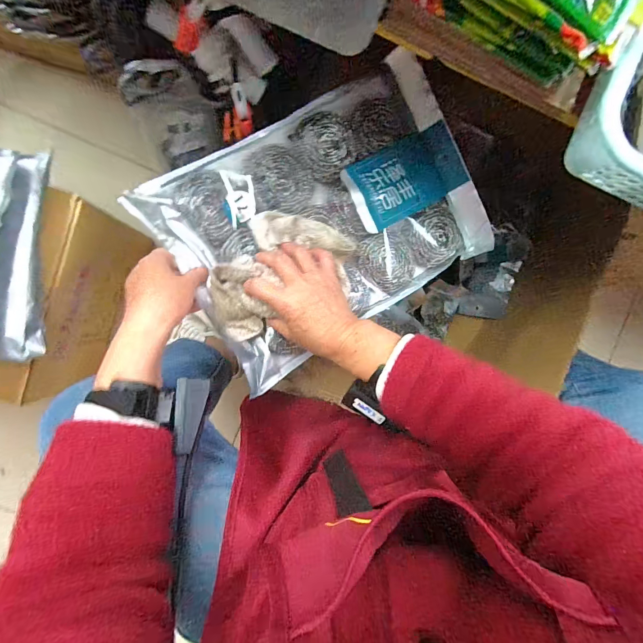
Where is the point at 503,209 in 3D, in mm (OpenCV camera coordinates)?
(368, -226, 694)

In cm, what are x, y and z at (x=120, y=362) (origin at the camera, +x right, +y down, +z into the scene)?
(-17.2, 3.5, 29.5)

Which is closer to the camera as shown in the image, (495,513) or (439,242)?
(495,513)

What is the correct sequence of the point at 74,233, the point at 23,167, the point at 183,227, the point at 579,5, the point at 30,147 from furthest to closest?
the point at 30,147 → the point at 74,233 → the point at 23,167 → the point at 183,227 → the point at 579,5

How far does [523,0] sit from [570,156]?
14.4 cm

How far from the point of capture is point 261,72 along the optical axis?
1.441 feet

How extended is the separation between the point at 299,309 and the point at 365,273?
140 millimetres

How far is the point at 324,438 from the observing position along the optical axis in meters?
0.48

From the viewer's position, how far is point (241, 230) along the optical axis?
0.41 metres

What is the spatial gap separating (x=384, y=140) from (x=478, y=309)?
0.47m

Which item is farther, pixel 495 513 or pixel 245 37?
pixel 245 37

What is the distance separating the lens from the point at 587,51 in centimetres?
24.4

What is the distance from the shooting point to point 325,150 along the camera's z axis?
431 mm

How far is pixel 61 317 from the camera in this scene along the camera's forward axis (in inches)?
20.80

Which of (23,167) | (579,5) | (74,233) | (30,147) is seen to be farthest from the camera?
(30,147)

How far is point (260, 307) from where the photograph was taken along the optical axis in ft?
1.27

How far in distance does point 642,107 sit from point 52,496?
0.58 metres

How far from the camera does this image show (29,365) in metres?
0.49

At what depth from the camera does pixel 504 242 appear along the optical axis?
0.71 meters

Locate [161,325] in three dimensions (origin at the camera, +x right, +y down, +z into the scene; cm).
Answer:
(-14.9, 0.4, 32.2)

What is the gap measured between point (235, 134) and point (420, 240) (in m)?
0.30

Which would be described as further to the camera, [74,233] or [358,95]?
[74,233]

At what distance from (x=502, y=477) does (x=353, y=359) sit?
16.1 centimetres
